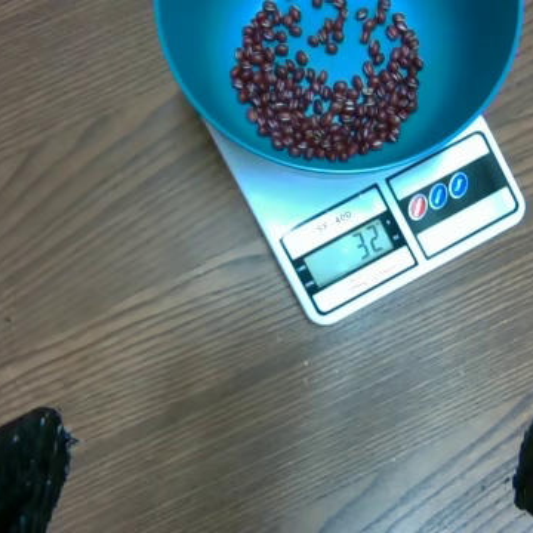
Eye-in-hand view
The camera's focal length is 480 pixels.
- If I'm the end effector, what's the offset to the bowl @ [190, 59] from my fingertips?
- Left by 0.056 meters, then up by 0.060 meters, then forward by 0.189 meters.
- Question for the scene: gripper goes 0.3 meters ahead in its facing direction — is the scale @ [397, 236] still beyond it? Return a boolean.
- False
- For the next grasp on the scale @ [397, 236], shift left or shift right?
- Right.
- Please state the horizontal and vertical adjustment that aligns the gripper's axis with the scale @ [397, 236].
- Right by 0.058 meters, then down by 0.039 meters.
